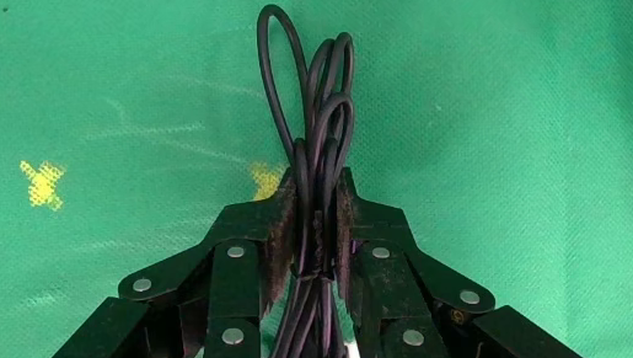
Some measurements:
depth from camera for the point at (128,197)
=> 16.1 centimetres
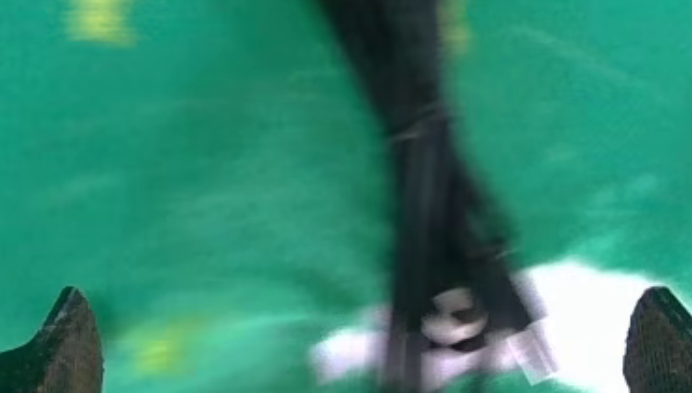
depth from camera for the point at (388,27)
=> 15.5 centimetres
